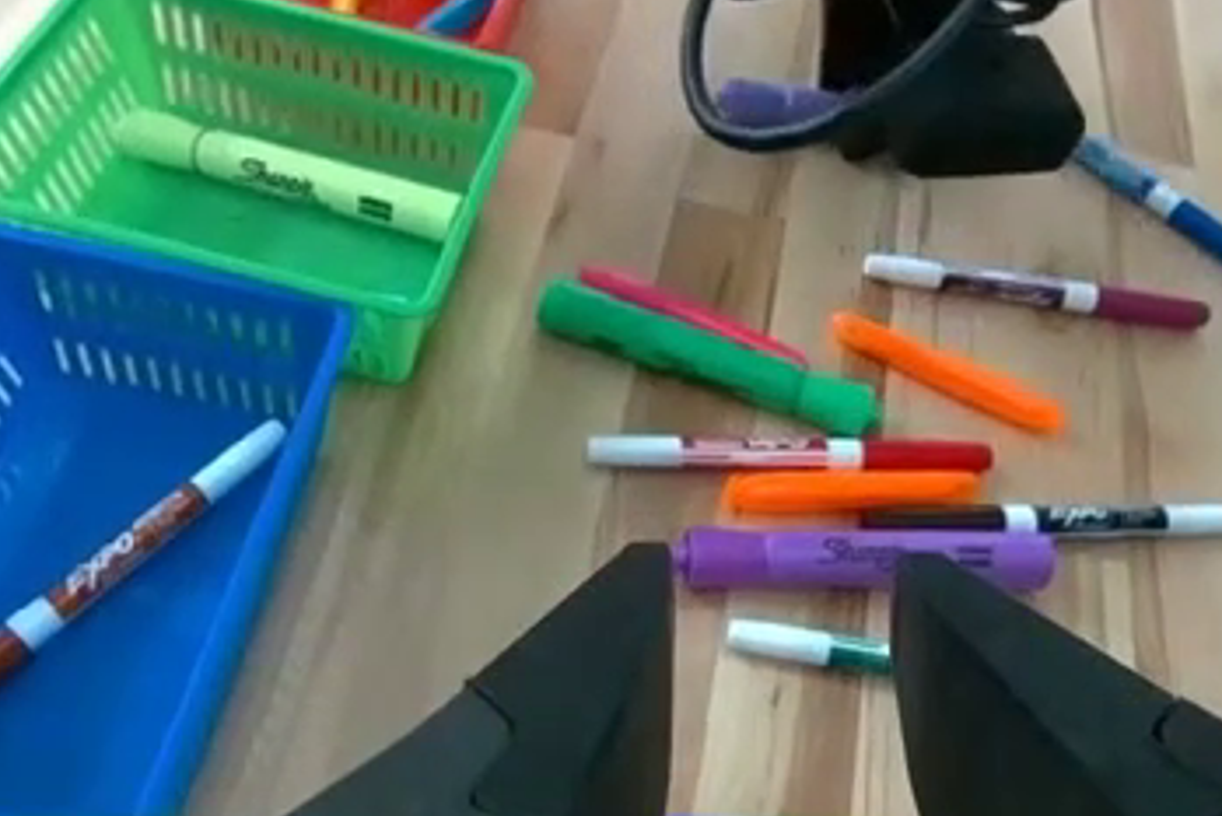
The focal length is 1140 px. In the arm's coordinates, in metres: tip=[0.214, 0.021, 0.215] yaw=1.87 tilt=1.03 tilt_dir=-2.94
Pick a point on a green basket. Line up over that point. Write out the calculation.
Green basket: pixel (386, 99)
Spot straight below the gripper: below the picture
Gap right in the picture ≈ -0.097 m
Gap up in the picture ≈ 0.281 m
Picture right, in the arm's axes = (cos(yaw), sin(yaw)) = (cos(1.87), sin(1.87)) = (-0.295, 0.956)
Picture up, in the arm's axes = (-sin(yaw), cos(yaw)) = (-0.956, -0.295)
Move = gap right × picture right + gap up × picture up = -0.097 × (-0.295, 0.956) + 0.281 × (-0.956, -0.295) = (-0.240, -0.176) m
New position = tip + move = (0.214, 0.021) + (-0.240, -0.176) = (-0.026, -0.155) m
Distance to move = √((-0.240)² + (-0.176)²) = 0.298 m
Already lined up (within 0.02 m)? 0.298 ≥ 0.02, so no
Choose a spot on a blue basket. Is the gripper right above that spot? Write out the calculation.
Blue basket: pixel (68, 369)
Spot straight below the gripper: below the picture
Gap right in the picture ≈ -0.177 m
Gap up in the picture ≈ 0.172 m
Picture right, in the arm's axes = (cos(yaw), sin(yaw)) = (cos(1.87), sin(1.87)) = (-0.295, 0.956)
Picture up, in the arm's axes = (-sin(yaw), cos(yaw)) = (-0.956, -0.295)
Move = gap right × picture right + gap up × picture up = -0.177 × (-0.295, 0.956) + 0.172 × (-0.956, -0.295) = (-0.112, -0.220) m
New position = tip + move = (0.214, 0.021) + (-0.112, -0.220) = (0.102, -0.199) m
Distance to move = √((-0.112)² + (-0.220)²) = 0.247 m
Lined up (within 0.02 m)? 0.247 ≥ 0.02, so no
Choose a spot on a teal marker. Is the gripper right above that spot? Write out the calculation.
Teal marker: pixel (782, 642)
Spot straight below the gripper: below the picture
Gap right in the picture ≈ 0.045 m
Gap up in the picture ≈ 0.104 m
Picture right, in the arm's axes = (cos(yaw), sin(yaw)) = (cos(1.87), sin(1.87)) = (-0.295, 0.956)
Picture up, in the arm's axes = (-sin(yaw), cos(yaw)) = (-0.956, -0.295)
Move = gap right × picture right + gap up × picture up = 0.045 × (-0.295, 0.956) + 0.104 × (-0.956, -0.295) = (-0.113, 0.012) m
New position = tip + move = (0.214, 0.021) + (-0.113, 0.012) = (0.101, 0.033) m
Distance to move = √((-0.113)² + 0.012²) = 0.114 m
Lined up (within 0.02 m)? 0.114 ≥ 0.02, so no
